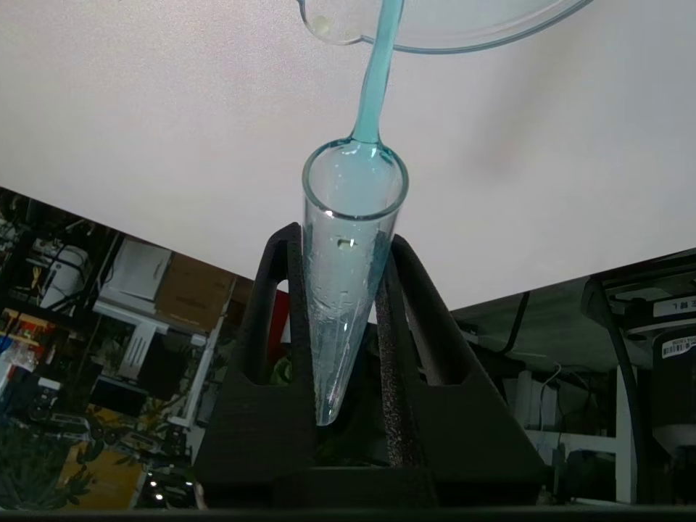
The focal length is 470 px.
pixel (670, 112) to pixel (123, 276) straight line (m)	2.6
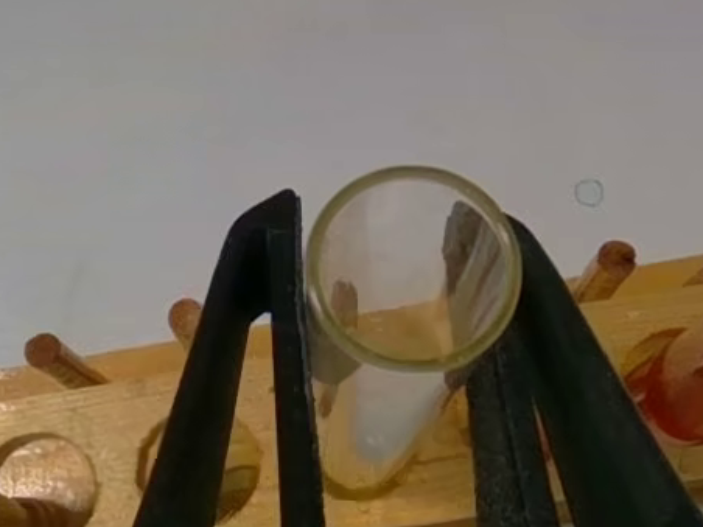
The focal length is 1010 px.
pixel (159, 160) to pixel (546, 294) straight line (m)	0.2
